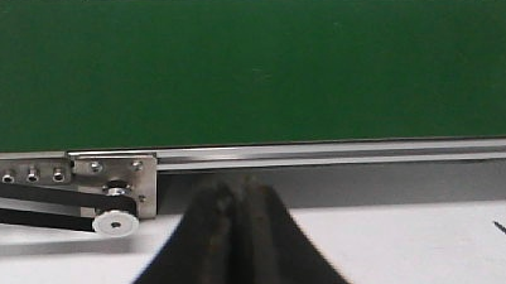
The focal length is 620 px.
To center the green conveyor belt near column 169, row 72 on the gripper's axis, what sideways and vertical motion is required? 3.9 centimeters to the left, 6.8 centimeters down
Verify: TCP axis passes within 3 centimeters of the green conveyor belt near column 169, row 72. no
